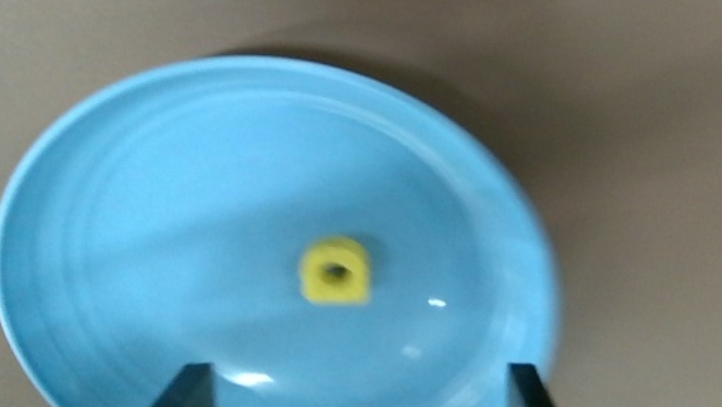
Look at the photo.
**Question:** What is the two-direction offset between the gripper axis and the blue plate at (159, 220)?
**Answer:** Shift 0.077m to the left and 0.037m up.

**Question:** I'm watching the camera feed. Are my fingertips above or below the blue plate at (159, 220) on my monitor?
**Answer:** In the picture, the fingertips are below the blue plate at (159, 220).

